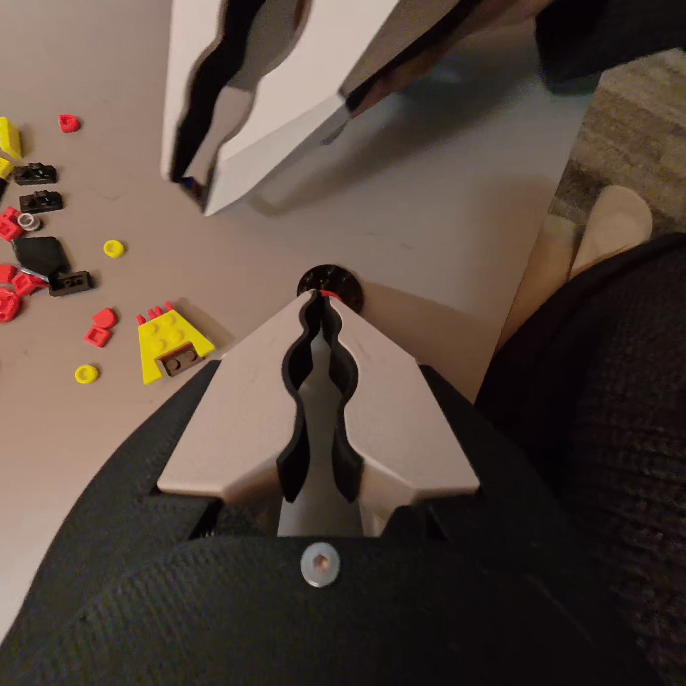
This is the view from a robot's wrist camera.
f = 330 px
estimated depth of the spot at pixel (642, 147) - 1.155 m
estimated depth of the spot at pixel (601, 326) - 0.161 m
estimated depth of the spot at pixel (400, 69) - 0.121 m
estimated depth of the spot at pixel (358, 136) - 0.182 m
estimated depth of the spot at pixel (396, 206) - 0.178 m
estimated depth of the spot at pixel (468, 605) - 0.048 m
